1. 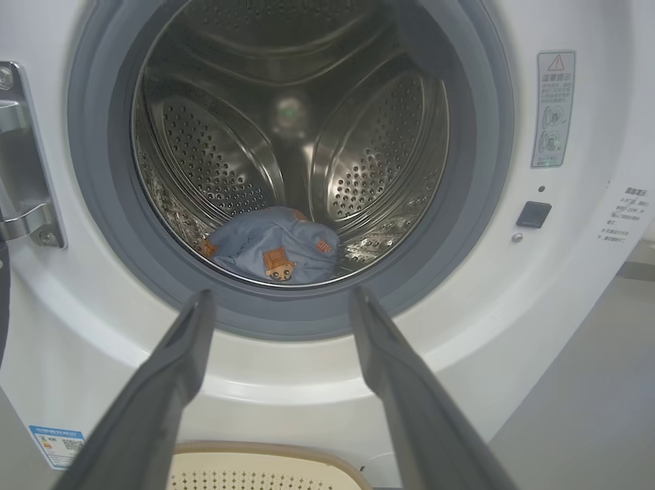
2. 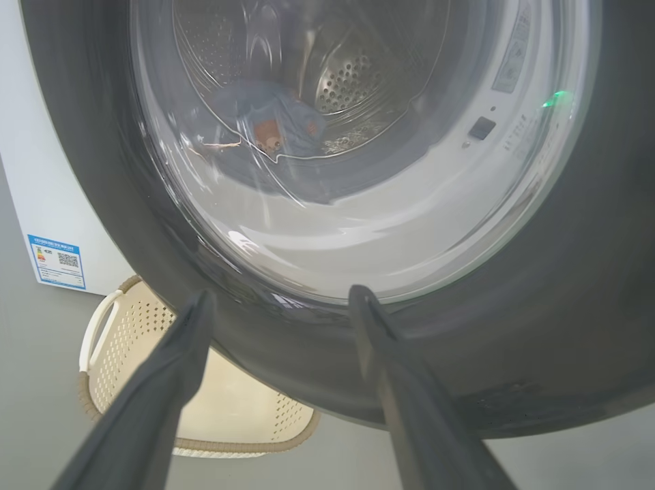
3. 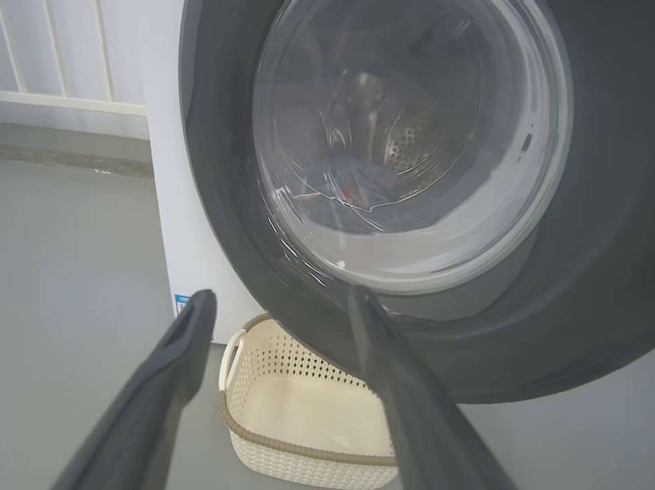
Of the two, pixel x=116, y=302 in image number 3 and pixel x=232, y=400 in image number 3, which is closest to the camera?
Pixel x=232, y=400 in image number 3 is nearer.
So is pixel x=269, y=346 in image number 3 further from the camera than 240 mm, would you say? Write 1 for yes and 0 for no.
1
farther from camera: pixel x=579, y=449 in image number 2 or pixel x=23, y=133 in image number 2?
Pixel x=579, y=449 in image number 2 is farther.
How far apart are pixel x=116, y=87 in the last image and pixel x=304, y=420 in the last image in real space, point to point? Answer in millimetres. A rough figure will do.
My estimate is 1095 mm.
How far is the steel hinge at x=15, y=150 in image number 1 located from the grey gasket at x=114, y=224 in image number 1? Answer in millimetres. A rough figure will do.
I'd say 80 mm.
